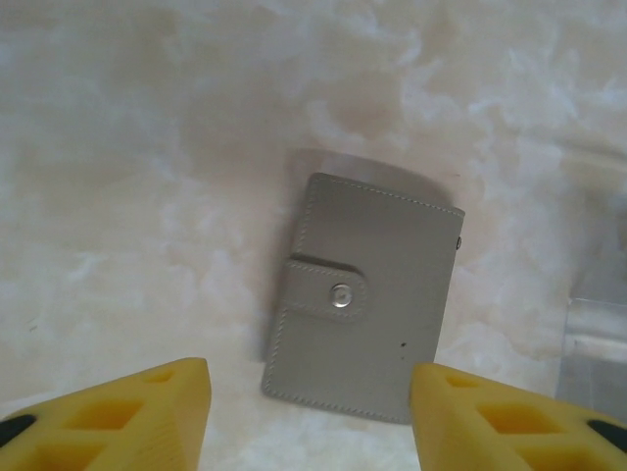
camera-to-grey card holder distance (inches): 7
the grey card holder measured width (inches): 3
